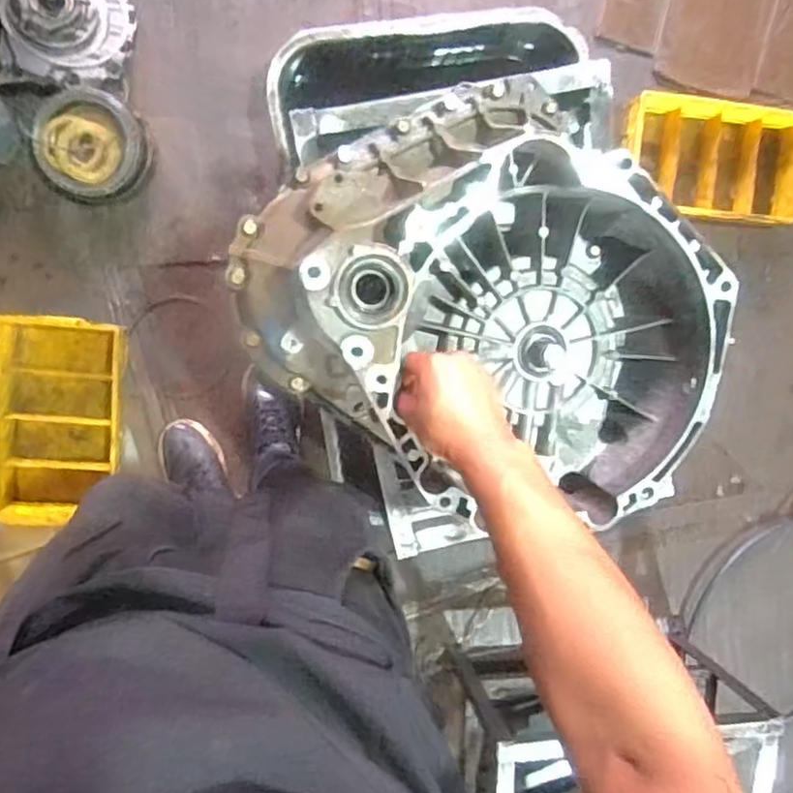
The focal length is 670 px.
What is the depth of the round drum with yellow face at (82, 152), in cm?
115.7
